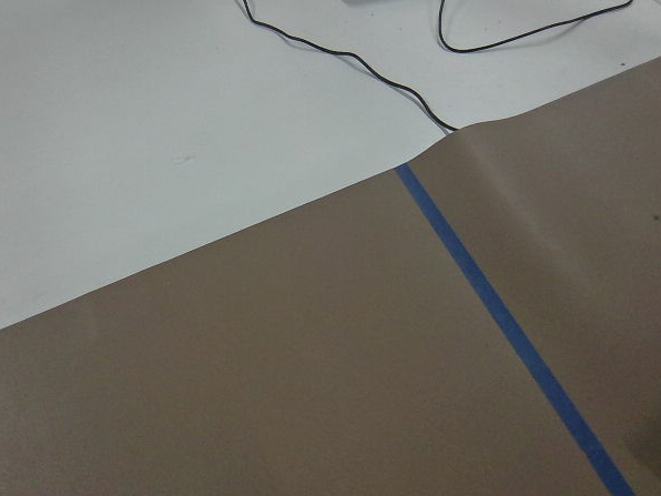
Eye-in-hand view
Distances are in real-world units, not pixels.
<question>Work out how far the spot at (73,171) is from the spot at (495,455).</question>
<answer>It comes to 19.8 inches.</answer>
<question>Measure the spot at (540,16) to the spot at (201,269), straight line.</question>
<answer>Estimated: 20.0 inches.</answer>
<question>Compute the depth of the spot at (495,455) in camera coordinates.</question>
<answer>It's 10.4 inches away.</answer>
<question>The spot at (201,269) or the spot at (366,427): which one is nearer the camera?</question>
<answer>The spot at (366,427), by the look of it.</answer>
